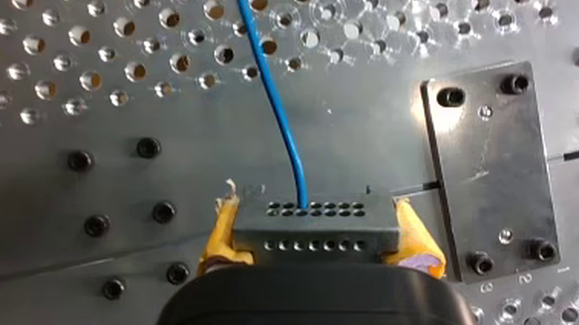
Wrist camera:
the dark plate width	0.051 m
max dimension of the dark plate	0.099 m
deeper object, the connector vs the dark plate	the dark plate
